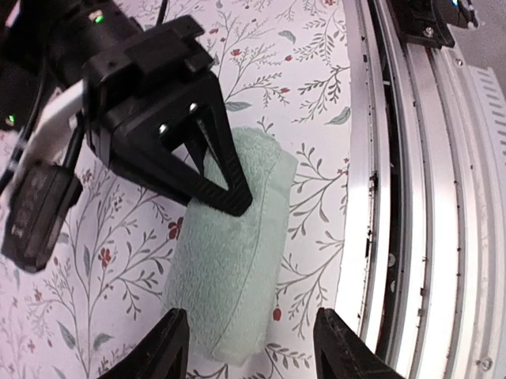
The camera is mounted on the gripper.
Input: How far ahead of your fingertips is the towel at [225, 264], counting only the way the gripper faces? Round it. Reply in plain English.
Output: The approach-axis offset between the TCP and the towel at [225, 264] is 3 cm.
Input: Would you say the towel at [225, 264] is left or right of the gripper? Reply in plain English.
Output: Measured against the claw, the towel at [225, 264] lies left.
